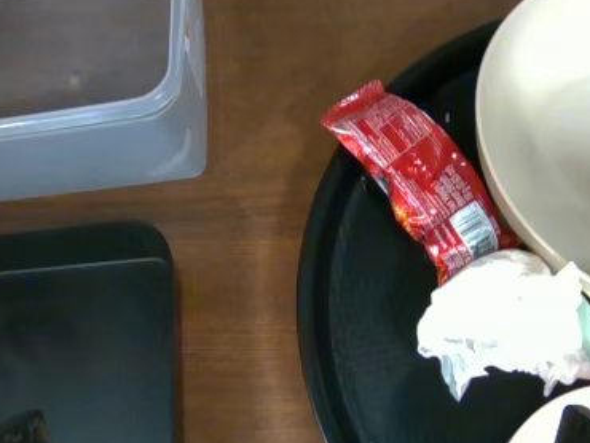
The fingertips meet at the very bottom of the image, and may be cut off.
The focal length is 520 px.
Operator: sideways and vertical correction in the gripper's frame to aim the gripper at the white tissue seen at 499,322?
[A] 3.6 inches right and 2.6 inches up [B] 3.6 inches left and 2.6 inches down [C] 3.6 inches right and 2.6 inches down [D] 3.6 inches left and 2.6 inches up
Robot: [C]
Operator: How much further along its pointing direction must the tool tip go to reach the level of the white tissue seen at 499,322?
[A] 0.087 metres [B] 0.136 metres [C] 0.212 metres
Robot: [B]
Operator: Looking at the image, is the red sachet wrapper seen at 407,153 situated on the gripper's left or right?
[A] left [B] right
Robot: [B]
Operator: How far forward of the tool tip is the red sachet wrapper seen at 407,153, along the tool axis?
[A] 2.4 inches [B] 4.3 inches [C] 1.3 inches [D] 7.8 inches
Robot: [D]
